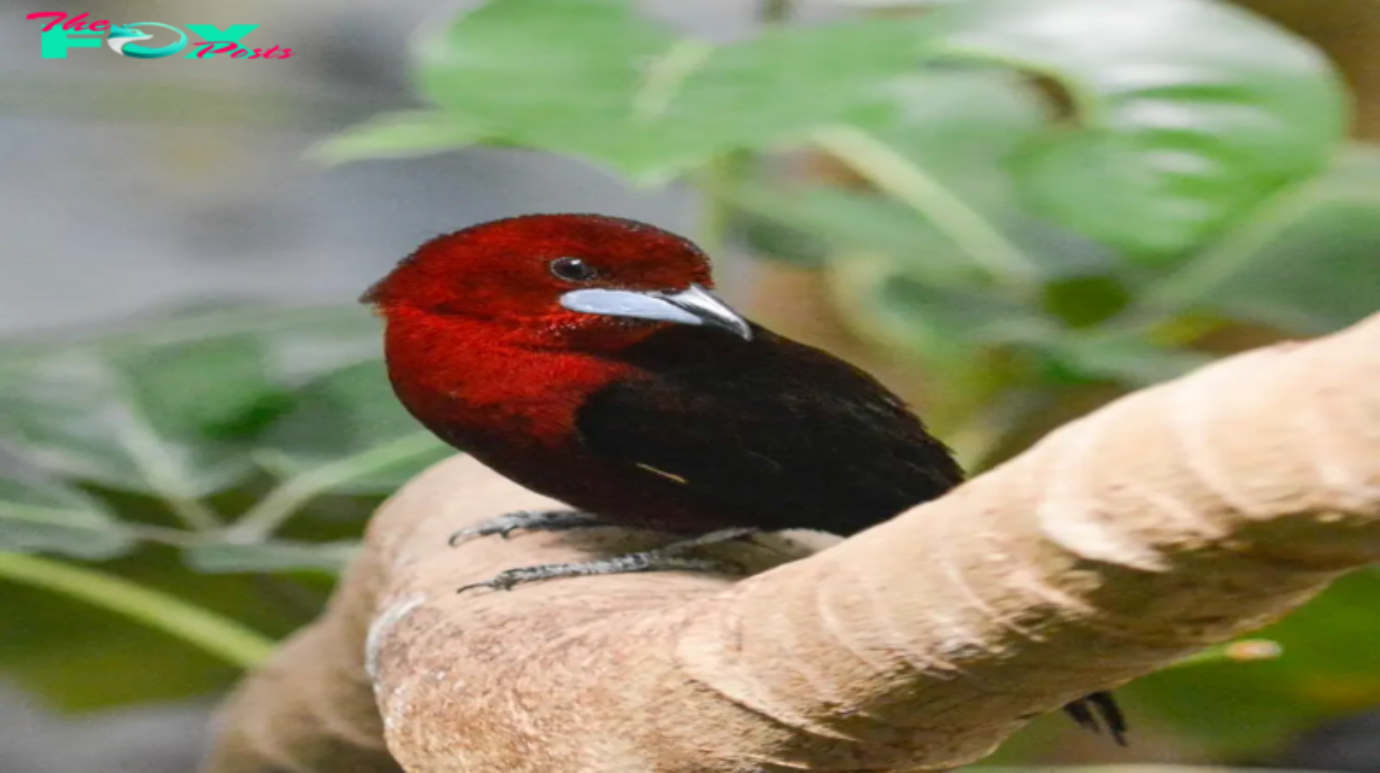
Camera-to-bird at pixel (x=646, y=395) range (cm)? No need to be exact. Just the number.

33

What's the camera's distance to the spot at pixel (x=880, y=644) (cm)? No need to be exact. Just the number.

25

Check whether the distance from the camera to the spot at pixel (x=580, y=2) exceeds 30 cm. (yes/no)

yes

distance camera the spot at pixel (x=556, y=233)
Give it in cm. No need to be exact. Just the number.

33

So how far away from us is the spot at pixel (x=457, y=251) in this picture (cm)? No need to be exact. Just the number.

34

